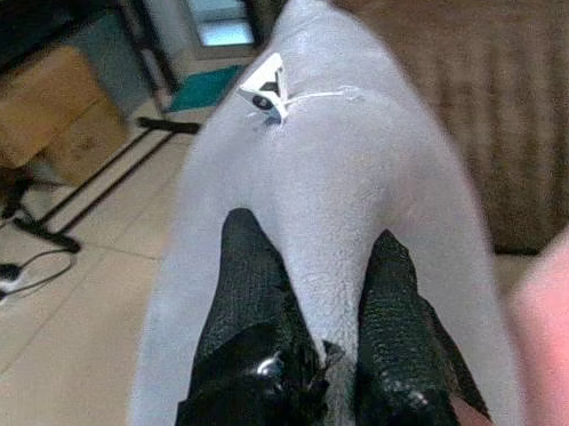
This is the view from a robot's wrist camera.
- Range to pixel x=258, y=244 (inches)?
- Approximately 2.8 inches.
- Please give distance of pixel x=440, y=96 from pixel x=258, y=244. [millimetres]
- About 511 millimetres, straight-line.
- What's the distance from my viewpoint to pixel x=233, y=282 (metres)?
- 0.066 metres.
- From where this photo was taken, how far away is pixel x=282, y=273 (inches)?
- It's about 2.6 inches away.
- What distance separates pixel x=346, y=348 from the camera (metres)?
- 0.061 metres from the camera.
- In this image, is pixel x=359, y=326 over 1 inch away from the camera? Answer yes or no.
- yes
